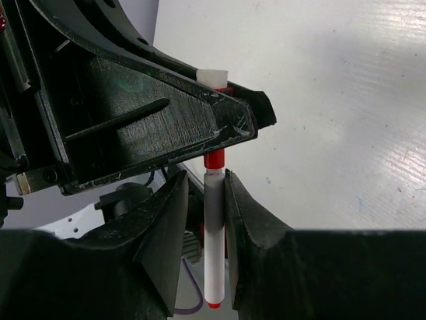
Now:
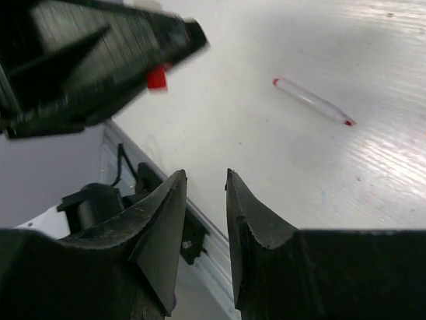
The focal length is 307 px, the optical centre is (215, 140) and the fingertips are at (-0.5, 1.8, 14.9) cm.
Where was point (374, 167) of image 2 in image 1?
[416, 179]
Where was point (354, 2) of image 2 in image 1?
[400, 13]
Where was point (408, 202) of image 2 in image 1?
out of view
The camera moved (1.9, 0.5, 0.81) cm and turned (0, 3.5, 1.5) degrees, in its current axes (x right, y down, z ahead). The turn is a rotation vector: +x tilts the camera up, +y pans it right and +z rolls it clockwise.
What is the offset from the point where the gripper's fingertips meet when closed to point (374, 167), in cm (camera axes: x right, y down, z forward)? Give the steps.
Match in image 1: (416, 179)
Lens distortion: small, but the parallax is too slight for a reliable depth
Depth ~ 23.9 cm
Right of the camera = (x - centre x) * depth / focal length = (374 - 215) * 23.9 / 307 = 12.4 cm
Down from the camera = (y - centre y) * depth / focal length = (167 - 140) * 23.9 / 307 = 2.1 cm
From the fingertips = (right, down, depth) - fingertips = (12.4, 2.1, 23.9) - (-0.5, 1.8, 14.9) = (12.9, 0.3, 9.0) cm
Between the fingers? no
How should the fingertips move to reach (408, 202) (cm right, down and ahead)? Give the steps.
Match in image 1: out of view, so can't triangulate
Depth ~ 22.2 cm
Right of the camera = (x - centre x) * depth / focal length = (408 - 215) * 22.2 / 307 = 14.0 cm
Down from the camera = (y - centre y) * depth / focal length = (202 - 140) * 22.2 / 307 = 4.5 cm
From the fingertips = (right, down, depth) - fingertips = (14.0, 4.5, 22.2) - (-0.5, 1.8, 14.9) = (14.5, 2.7, 7.3) cm
Between the fingers? no
